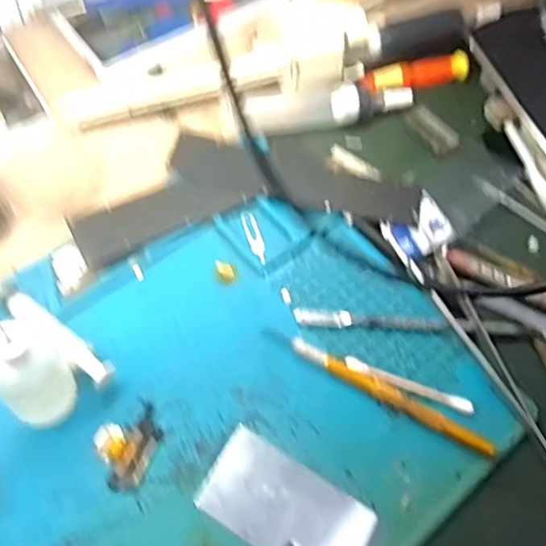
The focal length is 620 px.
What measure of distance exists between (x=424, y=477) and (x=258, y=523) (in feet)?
0.294

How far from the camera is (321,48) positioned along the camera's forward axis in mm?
427

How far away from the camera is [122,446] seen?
1.052 feet

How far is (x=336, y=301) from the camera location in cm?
37.5

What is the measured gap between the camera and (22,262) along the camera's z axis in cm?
36.8

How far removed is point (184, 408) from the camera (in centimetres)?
33.6

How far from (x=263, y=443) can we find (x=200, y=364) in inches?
2.13

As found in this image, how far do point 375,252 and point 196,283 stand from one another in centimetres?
11.3

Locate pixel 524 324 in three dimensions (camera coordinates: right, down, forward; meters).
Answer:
(0.148, 0.029, 0.382)

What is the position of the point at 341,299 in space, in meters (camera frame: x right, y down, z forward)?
(0.040, 0.015, 0.375)

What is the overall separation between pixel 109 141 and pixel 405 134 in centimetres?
21.0

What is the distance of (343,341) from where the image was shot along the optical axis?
0.363m

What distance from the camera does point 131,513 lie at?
1.014 feet

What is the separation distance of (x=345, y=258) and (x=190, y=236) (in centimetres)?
9.7

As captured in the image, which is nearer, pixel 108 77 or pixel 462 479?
pixel 462 479

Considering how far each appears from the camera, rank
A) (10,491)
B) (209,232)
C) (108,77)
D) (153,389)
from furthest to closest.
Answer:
(108,77) > (209,232) > (153,389) > (10,491)

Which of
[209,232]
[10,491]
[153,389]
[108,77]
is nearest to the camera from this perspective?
[10,491]

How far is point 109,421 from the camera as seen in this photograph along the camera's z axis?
1.066 feet

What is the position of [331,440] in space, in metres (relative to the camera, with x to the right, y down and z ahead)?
(0.030, 0.087, 0.339)

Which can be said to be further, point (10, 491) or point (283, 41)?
point (283, 41)

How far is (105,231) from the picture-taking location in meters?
0.368

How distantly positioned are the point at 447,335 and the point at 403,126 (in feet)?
0.536
